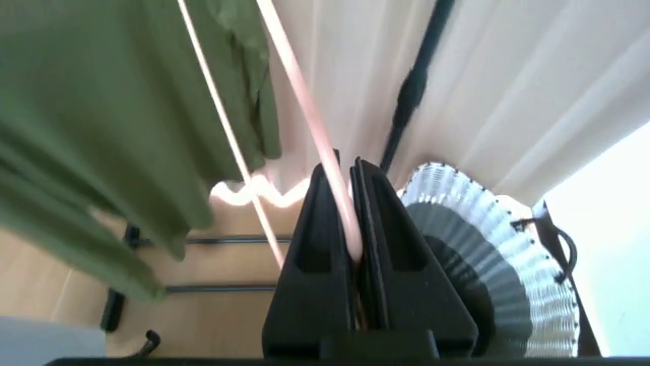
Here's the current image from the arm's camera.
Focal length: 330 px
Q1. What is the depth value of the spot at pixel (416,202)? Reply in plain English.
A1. The camera is 37.8 inches from the spot at pixel (416,202).

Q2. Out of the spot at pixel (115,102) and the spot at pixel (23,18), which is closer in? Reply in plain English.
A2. The spot at pixel (23,18) is the nearer one.

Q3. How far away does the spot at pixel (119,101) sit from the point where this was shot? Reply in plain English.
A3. The spot at pixel (119,101) sits about 18.4 inches away.

